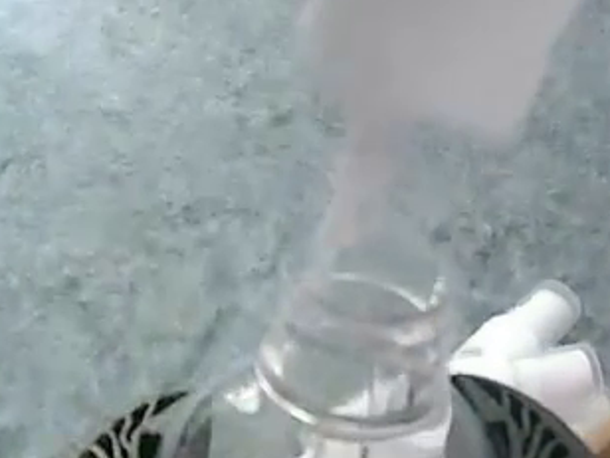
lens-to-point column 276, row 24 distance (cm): 40.4
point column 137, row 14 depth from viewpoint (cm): 40.8
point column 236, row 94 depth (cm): 37.0
